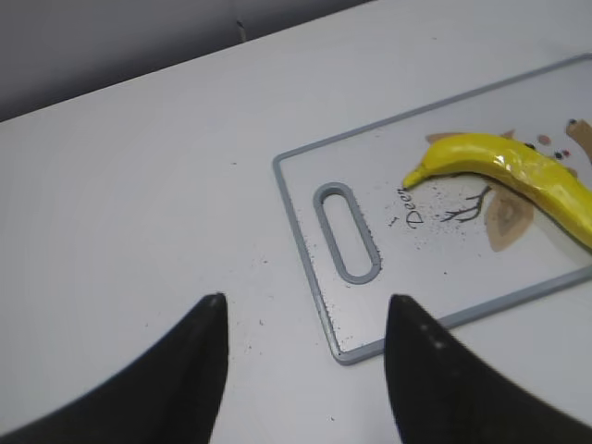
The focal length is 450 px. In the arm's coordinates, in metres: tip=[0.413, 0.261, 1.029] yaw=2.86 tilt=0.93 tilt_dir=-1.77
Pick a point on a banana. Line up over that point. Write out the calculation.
Banana: at (502, 159)
Spot straight below the gripper: (340, 440)
Gap right in the picture ≈ 0.154 m
Gap up in the picture ≈ 0.217 m
Picture right, in the arm's axes = (cos(yaw), sin(yaw)) = (cos(2.86), sin(2.86)) = (-0.961, 0.278)
Picture up, in the arm's axes = (-sin(yaw), cos(yaw)) = (-0.278, -0.961)
Move = gap right × picture right + gap up × picture up = 0.154 × (-0.961, 0.278) + 0.217 × (-0.278, -0.961) = (-0.208, -0.166) m
Target = tip + move = (0.413, 0.261) + (-0.208, -0.166) = (0.205, 0.095) m
Length of the move = √((-0.208)² + (-0.166)²) = 0.266 m
Already lined up (within 0.02 m)? 0.266 ≥ 0.02, so no
